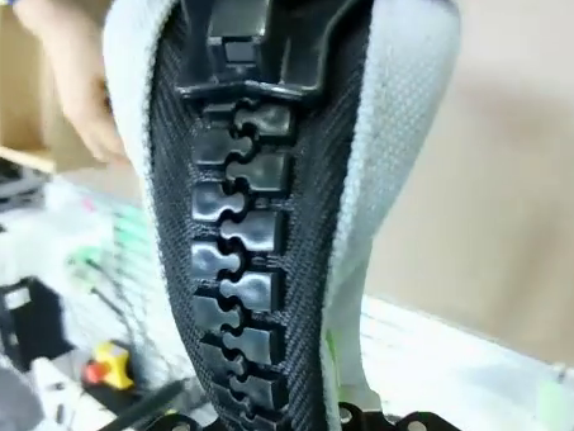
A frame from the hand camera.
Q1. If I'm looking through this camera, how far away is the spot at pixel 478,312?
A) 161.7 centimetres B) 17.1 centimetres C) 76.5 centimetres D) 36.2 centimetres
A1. D)

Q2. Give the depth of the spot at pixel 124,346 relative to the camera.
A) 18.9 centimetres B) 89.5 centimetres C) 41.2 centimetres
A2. B)

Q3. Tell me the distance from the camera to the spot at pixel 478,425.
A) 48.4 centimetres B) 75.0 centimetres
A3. A)

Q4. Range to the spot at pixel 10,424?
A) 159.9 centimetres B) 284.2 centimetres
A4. B)

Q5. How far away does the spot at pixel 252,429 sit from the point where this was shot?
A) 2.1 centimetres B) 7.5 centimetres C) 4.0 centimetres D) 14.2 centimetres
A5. B)

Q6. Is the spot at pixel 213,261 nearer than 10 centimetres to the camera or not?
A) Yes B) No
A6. A)

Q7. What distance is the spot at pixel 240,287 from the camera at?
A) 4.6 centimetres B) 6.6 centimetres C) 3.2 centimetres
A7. B)

